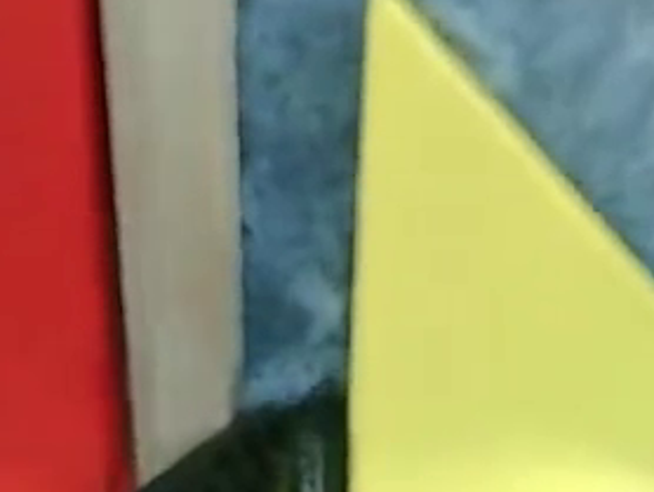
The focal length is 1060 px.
The direct distance between the yellow triangle seen at (x=521, y=351) and point (x=243, y=123) works out to 3.6 cm.
In this image, the depth of the yellow triangle seen at (x=521, y=351) is roughly 10.6 cm.
The distance of point (x=398, y=481) from point (x=434, y=43) is about 4.6 cm.
